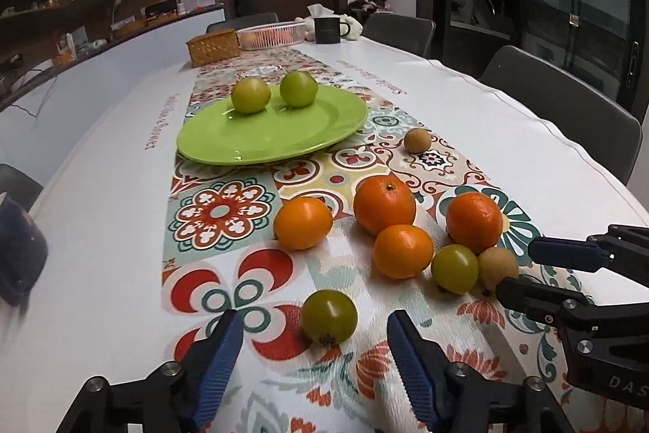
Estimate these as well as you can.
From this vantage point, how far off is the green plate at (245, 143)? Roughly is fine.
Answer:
The green plate at (245, 143) is at a depth of 28 centimetres.
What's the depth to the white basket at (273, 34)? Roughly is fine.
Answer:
Relative to the camera, the white basket at (273, 34) sits at a depth of 71 centimetres.
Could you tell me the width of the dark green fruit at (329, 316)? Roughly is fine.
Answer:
Side to side, the width of the dark green fruit at (329, 316) is about 3 centimetres.
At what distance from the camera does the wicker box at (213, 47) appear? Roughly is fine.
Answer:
From where the picture was taken, the wicker box at (213, 47) is about 67 centimetres away.
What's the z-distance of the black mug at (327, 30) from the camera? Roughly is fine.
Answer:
From where the picture was taken, the black mug at (327, 30) is about 71 centimetres away.
